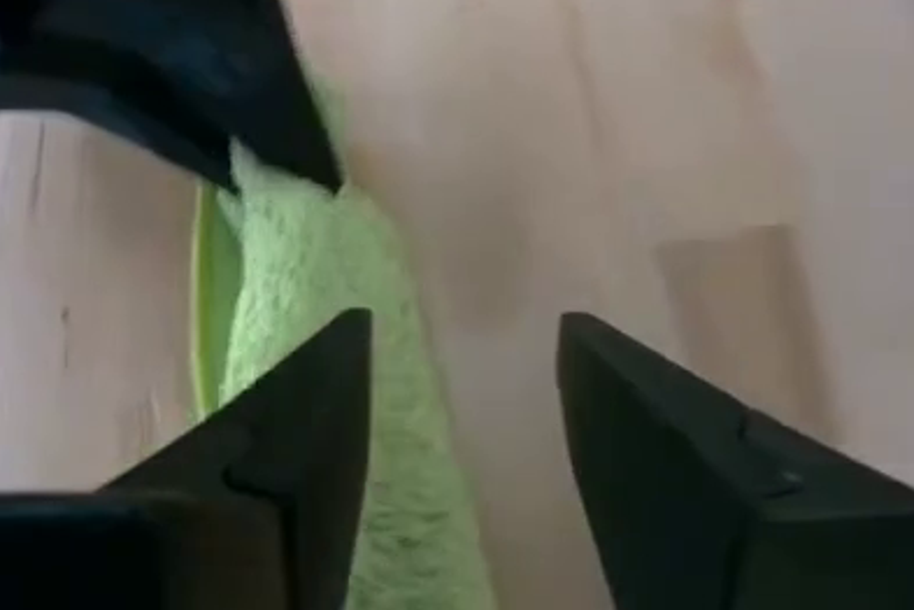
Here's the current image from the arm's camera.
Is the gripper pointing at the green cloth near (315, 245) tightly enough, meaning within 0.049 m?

Yes

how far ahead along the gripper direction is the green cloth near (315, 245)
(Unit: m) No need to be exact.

Around 0.07 m

